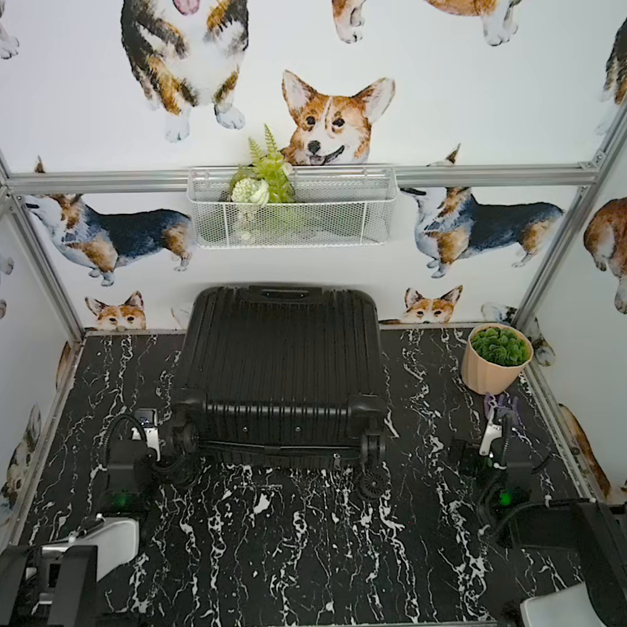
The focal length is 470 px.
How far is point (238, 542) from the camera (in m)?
0.883
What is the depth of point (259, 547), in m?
0.876
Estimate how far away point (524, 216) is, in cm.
104.4
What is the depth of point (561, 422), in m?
1.111
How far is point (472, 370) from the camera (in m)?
1.056
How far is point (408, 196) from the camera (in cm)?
101.4
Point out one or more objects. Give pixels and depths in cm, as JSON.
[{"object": "green artificial succulent plant", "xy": [500, 346], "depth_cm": 104.7}, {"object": "peach plastic flower pot", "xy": [484, 377], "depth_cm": 103.9}, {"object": "artificial fern with white flower", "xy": [251, 193], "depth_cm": 84.4}]
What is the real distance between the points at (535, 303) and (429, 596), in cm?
78.4
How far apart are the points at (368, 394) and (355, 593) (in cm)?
35.1
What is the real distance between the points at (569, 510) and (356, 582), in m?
0.430
